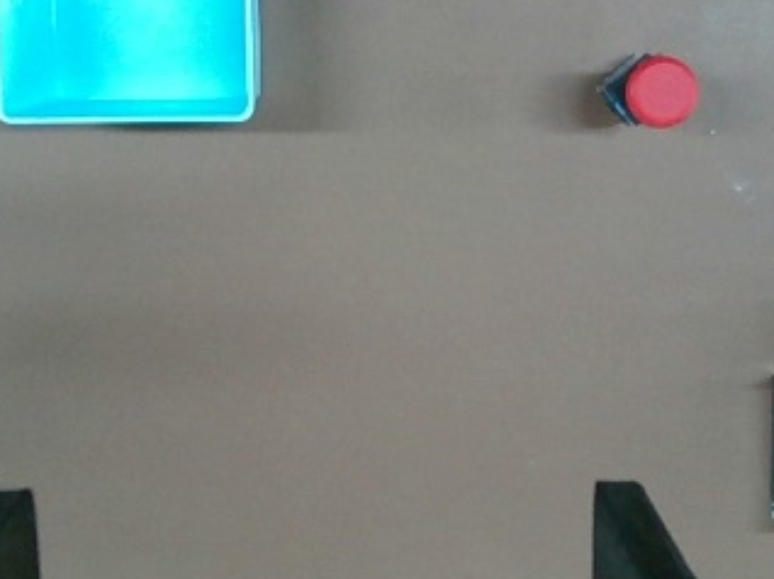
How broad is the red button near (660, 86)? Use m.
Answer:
roughly 0.040 m
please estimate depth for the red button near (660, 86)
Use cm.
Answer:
roughly 50.4 cm
